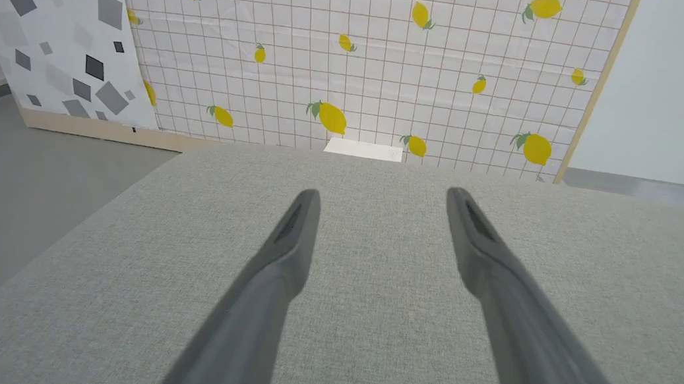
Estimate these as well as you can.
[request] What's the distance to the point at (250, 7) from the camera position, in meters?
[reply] about 0.818 meters
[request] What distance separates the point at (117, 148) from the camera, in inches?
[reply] about 46.7 inches
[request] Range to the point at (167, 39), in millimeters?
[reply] about 918 millimeters
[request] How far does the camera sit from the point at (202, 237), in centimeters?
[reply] about 30.1 centimeters
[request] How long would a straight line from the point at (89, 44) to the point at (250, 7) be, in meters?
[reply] about 0.549 meters
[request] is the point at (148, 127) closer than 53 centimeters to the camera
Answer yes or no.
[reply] no
